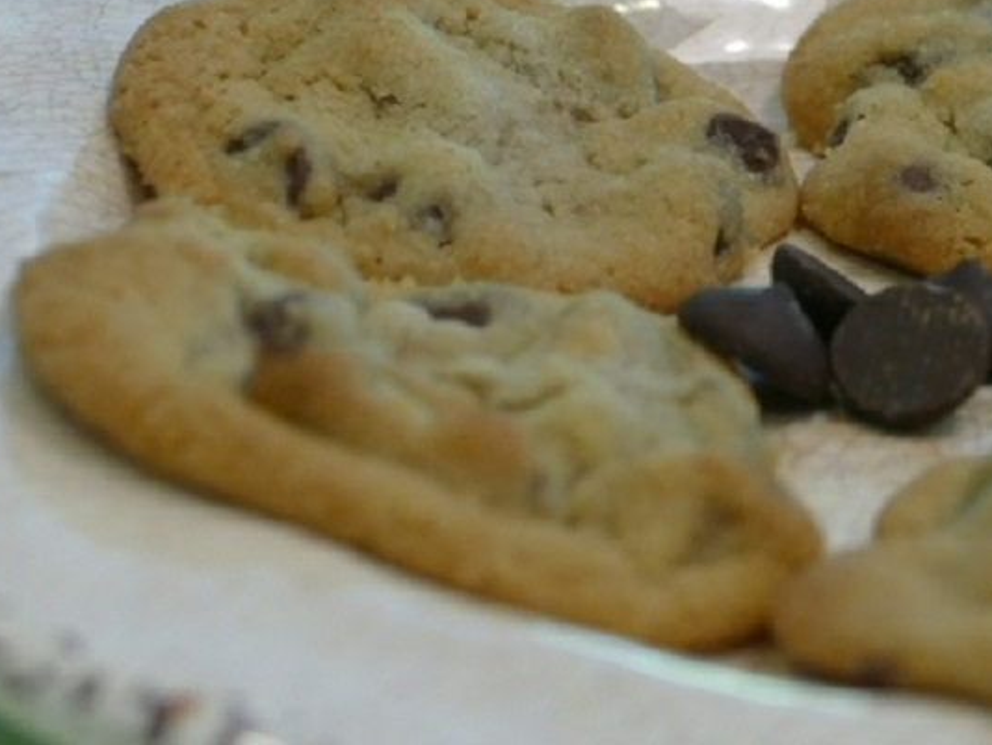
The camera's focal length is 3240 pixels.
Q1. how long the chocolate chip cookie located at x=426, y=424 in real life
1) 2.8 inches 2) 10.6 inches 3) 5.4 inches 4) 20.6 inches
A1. 1) 2.8 inches

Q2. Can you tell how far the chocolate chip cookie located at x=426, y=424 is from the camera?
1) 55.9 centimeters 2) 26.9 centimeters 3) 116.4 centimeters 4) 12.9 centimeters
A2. 2) 26.9 centimeters

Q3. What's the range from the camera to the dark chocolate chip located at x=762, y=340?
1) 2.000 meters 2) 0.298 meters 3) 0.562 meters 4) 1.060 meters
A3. 2) 0.298 meters

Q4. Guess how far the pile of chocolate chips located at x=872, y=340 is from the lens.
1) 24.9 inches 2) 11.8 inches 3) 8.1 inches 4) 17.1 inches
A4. 2) 11.8 inches

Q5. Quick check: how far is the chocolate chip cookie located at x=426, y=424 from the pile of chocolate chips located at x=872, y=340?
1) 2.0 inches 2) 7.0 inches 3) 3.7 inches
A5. 1) 2.0 inches

